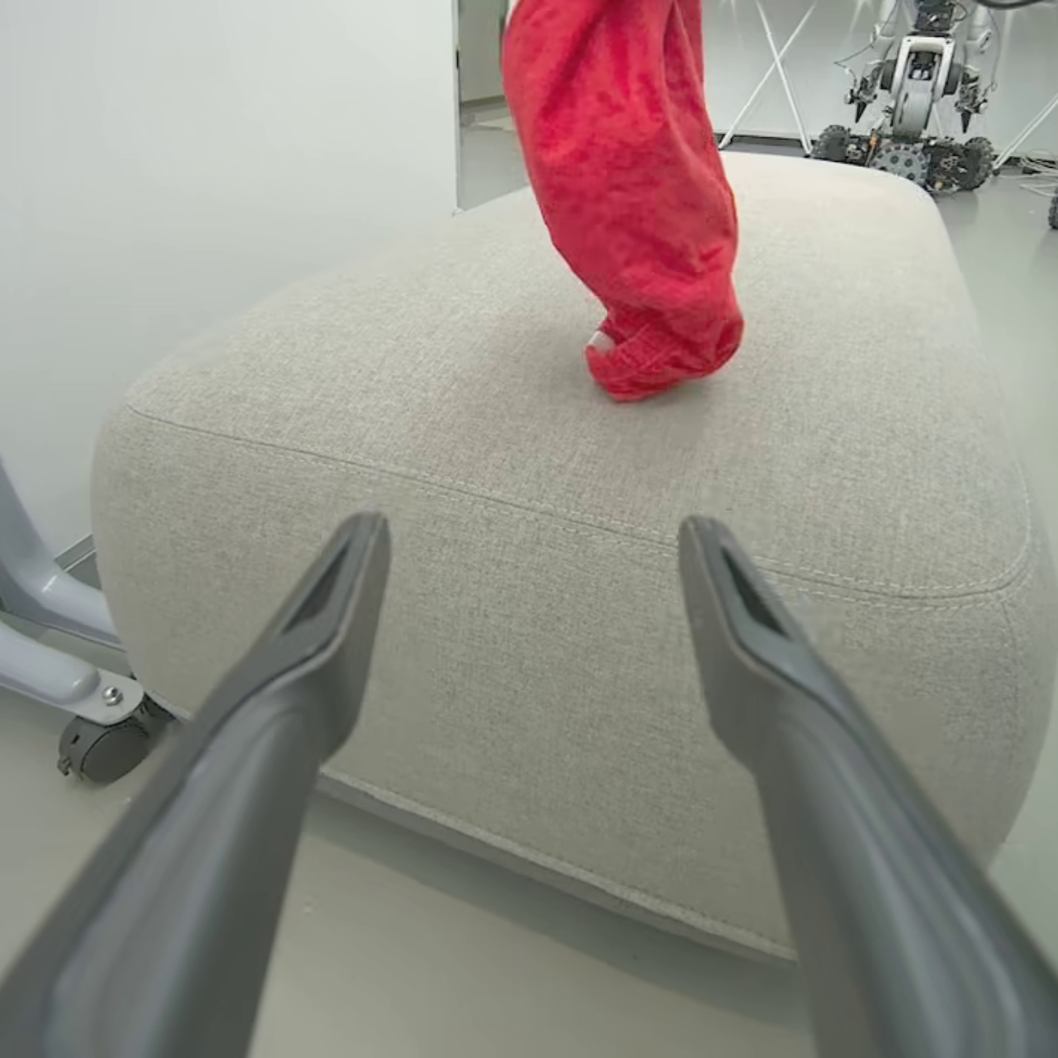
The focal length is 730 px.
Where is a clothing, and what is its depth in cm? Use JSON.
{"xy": [601, 40], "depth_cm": 28.2}
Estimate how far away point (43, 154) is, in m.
0.614
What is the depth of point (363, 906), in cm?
51.0
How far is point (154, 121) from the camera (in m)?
0.710
